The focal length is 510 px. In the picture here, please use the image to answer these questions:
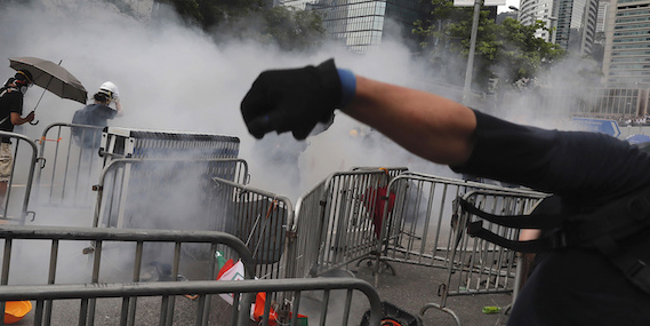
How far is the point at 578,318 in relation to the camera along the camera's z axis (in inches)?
49.0

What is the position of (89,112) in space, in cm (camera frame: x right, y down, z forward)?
(-353, -75, 741)

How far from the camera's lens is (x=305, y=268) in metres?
4.39

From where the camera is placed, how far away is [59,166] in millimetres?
9212

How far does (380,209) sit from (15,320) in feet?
11.7

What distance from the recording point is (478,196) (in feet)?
16.8

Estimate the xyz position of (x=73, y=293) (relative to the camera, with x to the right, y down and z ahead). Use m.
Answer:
(-0.74, 0.39, 1.48)

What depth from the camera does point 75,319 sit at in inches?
142

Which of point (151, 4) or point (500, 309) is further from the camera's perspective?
point (151, 4)

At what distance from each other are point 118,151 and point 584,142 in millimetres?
4442

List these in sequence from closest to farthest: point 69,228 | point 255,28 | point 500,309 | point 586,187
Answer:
point 586,187
point 69,228
point 500,309
point 255,28

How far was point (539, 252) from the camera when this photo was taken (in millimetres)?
1312

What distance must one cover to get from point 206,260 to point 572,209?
4.05 meters

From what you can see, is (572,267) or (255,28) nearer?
(572,267)

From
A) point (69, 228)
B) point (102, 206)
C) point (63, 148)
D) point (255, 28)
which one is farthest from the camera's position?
point (255, 28)

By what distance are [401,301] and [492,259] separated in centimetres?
94

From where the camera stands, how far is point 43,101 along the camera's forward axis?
13493 millimetres

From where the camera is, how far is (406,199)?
5692mm

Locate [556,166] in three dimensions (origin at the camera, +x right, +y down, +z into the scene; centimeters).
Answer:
(48, 1, 111)

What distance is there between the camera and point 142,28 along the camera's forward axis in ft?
51.9

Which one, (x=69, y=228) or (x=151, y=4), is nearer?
(x=69, y=228)

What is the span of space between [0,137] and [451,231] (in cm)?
437

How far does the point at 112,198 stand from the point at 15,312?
116 centimetres
